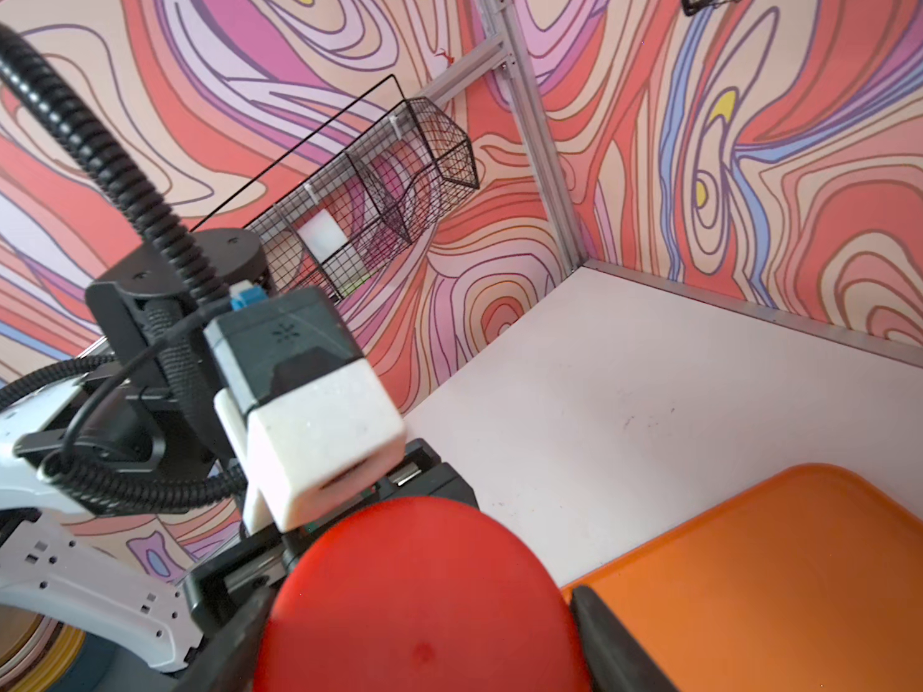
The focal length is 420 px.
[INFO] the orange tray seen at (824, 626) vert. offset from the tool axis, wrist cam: 8.8in down
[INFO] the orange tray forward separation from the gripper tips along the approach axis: 5.9in
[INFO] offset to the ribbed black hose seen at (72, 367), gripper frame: 8.7in left, then 1.0in down, then 6.6in forward
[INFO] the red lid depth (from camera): 3.0in
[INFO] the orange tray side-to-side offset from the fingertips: 12.1in right
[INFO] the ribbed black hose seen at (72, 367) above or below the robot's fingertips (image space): above
